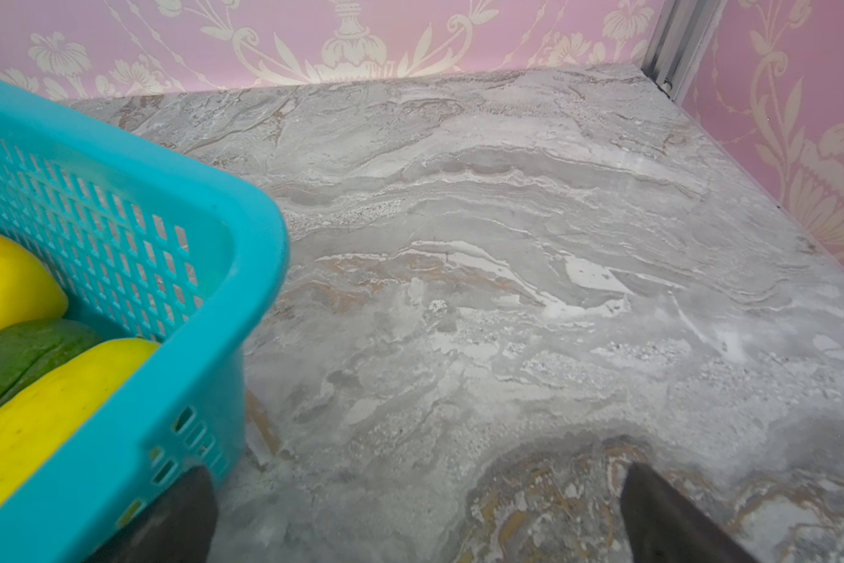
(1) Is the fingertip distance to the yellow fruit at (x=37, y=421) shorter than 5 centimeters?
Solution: no
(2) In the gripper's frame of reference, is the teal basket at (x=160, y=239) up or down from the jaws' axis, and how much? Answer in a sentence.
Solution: The up/down offset of the teal basket at (x=160, y=239) from the tool axis, in the tool frame, is 1.1 inches up.
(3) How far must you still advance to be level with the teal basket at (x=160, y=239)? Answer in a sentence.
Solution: In the pointing direction, the distance still to close between the jaws and the teal basket at (x=160, y=239) is 2.7 inches.
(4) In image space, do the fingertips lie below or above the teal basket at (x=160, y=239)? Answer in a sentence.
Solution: In the picture, the fingertips are below the teal basket at (x=160, y=239).
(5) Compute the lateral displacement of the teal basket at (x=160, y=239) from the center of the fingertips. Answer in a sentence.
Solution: The lateral offset of the teal basket at (x=160, y=239) from the gripper fingertips is 3.5 inches left.
